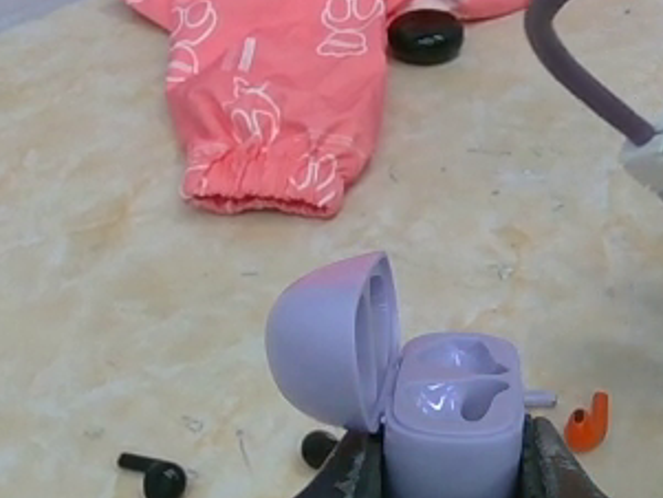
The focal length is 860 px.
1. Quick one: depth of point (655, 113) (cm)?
about 48.8 cm
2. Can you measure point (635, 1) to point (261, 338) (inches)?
about 15.7 in
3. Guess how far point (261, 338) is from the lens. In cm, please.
about 37.8 cm
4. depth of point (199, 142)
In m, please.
about 0.464 m
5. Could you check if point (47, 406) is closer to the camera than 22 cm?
no
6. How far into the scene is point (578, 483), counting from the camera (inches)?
about 4.3 in
